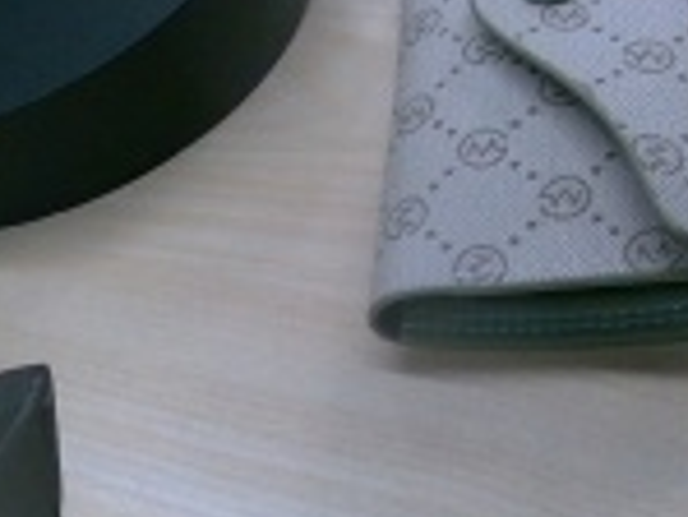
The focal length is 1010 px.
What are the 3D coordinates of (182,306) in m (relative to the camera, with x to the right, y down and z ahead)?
(-0.032, 0.010, 0.197)

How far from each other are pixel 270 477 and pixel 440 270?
0.046m

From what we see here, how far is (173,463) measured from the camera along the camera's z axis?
175 mm

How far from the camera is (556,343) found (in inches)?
6.68

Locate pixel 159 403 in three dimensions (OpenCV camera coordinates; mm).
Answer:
(-34, 27, 184)

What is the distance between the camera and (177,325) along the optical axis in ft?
0.638

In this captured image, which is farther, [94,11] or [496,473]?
[94,11]

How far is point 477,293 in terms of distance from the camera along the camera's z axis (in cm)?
16.5

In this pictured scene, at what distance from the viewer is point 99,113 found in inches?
8.16

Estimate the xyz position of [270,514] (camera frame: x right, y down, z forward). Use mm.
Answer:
(-12, 43, 165)

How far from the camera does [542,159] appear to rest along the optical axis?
0.173 m

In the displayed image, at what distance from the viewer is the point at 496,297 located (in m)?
0.171

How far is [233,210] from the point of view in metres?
0.211

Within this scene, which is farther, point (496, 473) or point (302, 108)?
point (302, 108)

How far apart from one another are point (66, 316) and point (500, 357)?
0.088 m

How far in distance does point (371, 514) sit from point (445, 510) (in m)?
0.012

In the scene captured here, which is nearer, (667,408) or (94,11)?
(667,408)

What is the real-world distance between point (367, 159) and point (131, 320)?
59mm

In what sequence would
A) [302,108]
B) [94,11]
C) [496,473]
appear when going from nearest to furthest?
[496,473], [302,108], [94,11]

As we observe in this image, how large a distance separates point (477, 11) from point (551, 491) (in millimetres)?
89

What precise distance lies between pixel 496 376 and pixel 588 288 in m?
0.022

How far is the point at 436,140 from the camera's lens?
0.182 meters

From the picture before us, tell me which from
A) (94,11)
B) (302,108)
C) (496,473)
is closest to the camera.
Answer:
(496,473)
